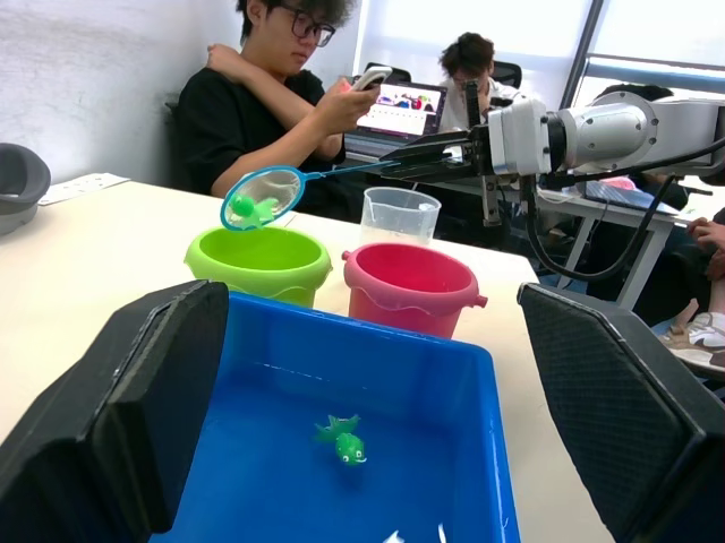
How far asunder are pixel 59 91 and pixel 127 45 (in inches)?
6.54

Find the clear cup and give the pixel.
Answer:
(398, 215)

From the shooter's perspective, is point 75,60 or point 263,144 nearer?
point 75,60

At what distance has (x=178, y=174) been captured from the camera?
3.281 feet

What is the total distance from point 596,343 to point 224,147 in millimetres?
877

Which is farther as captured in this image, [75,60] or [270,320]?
[75,60]

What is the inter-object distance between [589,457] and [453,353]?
8.34 inches

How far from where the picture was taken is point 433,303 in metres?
0.32

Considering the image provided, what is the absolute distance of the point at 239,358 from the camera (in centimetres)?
30.8

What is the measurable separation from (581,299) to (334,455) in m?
0.22

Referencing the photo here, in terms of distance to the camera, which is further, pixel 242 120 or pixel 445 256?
pixel 242 120

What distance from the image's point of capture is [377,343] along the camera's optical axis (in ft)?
0.94

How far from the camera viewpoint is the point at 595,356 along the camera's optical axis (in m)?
0.07

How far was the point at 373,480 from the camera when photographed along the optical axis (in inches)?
9.68

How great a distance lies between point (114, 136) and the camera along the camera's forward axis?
791mm

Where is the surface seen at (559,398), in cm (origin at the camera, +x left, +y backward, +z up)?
(-3.4, -7.7, -2.3)

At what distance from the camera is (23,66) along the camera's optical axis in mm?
607

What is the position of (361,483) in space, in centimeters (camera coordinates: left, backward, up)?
(0.1, -24.3, -11.7)
